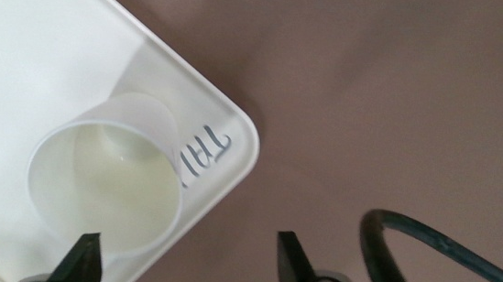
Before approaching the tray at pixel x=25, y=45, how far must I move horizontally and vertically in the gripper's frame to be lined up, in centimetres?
Left: 11.1 cm, up: 9.6 cm
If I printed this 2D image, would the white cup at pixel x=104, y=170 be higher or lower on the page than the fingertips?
Higher
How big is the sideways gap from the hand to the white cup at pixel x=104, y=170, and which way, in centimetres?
Left: 6.0 cm
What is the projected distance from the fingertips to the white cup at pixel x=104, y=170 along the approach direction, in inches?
2.9 in
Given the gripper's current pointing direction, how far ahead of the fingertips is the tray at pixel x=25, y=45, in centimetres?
7.9 cm
